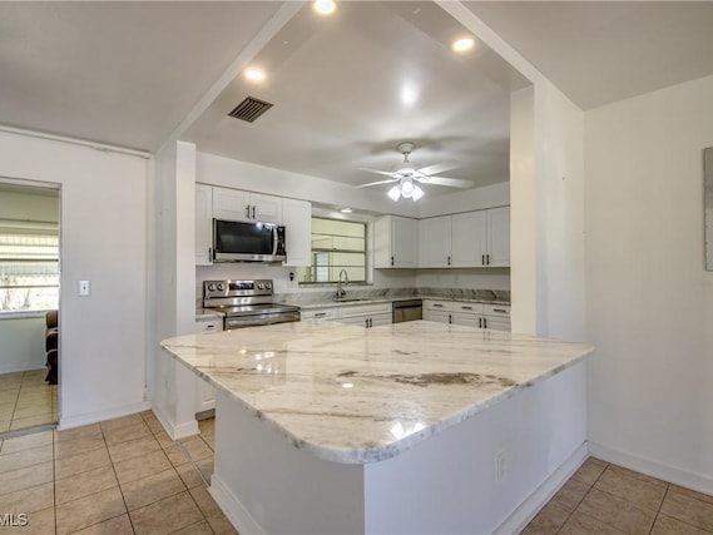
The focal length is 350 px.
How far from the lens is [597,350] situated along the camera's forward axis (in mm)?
2443

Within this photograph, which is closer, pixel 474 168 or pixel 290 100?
pixel 290 100

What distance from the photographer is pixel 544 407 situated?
1.95 meters

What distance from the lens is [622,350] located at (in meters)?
2.35

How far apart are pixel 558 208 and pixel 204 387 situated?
2.92m

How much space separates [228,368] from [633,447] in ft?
8.44

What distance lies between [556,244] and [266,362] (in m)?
1.83

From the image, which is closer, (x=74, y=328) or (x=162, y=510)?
(x=162, y=510)

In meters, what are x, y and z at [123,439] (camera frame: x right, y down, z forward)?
(-1.76, 1.30, 2.58)

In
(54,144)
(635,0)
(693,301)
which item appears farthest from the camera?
(54,144)

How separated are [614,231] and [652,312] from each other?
545 mm

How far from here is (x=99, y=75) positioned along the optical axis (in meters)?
1.89

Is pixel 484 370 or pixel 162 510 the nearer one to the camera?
pixel 484 370

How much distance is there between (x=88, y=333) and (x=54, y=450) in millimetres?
875

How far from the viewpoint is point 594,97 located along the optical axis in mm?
2267

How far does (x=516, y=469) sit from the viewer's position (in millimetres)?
1720

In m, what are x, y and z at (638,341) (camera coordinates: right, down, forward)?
(1.77, 0.47, 2.29)

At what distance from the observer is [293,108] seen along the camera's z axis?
2.33 meters

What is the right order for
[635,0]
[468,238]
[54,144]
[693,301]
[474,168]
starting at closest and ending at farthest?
[635,0]
[693,301]
[54,144]
[474,168]
[468,238]

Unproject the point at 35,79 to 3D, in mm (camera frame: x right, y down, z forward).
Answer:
(-1809, -1059, 1904)

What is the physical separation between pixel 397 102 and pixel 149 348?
2.94 metres

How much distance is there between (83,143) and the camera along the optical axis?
2.80m

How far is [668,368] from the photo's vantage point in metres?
2.19
